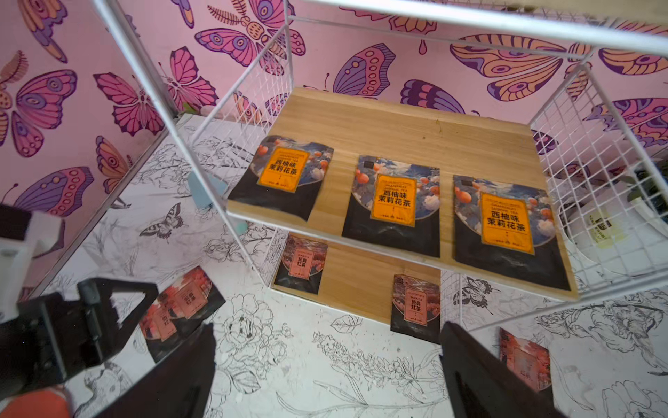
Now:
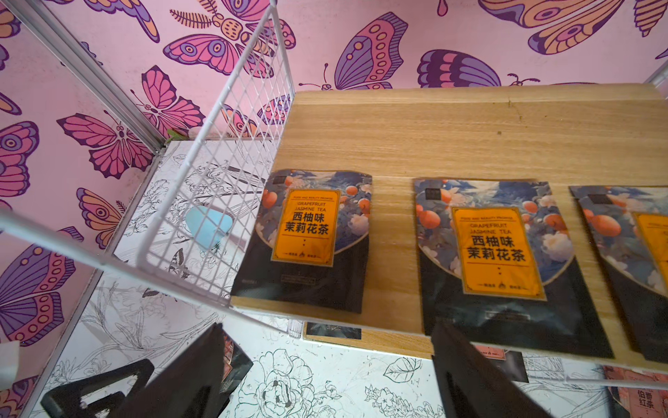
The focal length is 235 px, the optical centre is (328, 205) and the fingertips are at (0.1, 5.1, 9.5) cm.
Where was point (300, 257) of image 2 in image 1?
[275, 184]
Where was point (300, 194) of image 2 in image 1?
[283, 150]
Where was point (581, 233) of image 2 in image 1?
[450, 200]
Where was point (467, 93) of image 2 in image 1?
[413, 110]
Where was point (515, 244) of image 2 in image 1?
[407, 197]
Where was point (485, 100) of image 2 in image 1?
[423, 116]
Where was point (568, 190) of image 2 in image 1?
[452, 176]
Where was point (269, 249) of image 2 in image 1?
[256, 178]
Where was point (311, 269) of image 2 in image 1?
[281, 192]
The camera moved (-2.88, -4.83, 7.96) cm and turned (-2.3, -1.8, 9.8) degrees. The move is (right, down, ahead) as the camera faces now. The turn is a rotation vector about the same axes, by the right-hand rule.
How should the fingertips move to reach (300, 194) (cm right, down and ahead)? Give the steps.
Same point in image 1: (283, 150)
Lens distortion: small, but non-square pixels can throw off triangulation
Estimated depth ≈ 16.9 cm
Right of the camera = (x − centre x) × depth ÷ focal length = (300 − 328) × 16.9 ÷ 235 = -2.0 cm
Down from the camera = (y − centre y) × depth ÷ focal length = (194 − 205) × 16.9 ÷ 235 = -0.8 cm
Offset = (right, down, depth) − fingertips = (-2.0, -0.8, 16.9) − (0.1, 5.1, 9.5) = (-2.1, -5.9, 7.4) cm
Is that point where the fingertips would close? no
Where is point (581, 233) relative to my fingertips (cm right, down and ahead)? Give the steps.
Same point in image 1: (450, 200)
Lens distortion: small
With the camera's turn undone = (450, 200) rotated by (2.3, 1.8, -9.8) degrees = (456, 169)
Parallax in x = 456 − 581 = -125 px
Pixels from centre = 456 − 328 = 128 px
Depth = (focal length × move right − pixels from centre × move ahead) ÷ parallax = (235 × (-2.88) − 128 × 7.96) ÷ (-125) = (-676.8 − 1018.88) ÷ (-125) = -1695.68 ÷ (-125) = 13.6 cm
Right of the camera = (x − centre x) × depth ÷ focal length = (581 − 328) × 13.6 ÷ 235 = 14.6 cm
Down from the camera = (y − centre y) × depth ÷ focal length = (233 − 205) × 13.6 ÷ 235 = 1.6 cm
Offset = (right, down, depth) − fingertips = (14.6, 1.6, 13.6) − (0.1, 5.1, 9.5) = (14.5, -3.5, 4.1) cm
Is that point where the fingertips would close? no
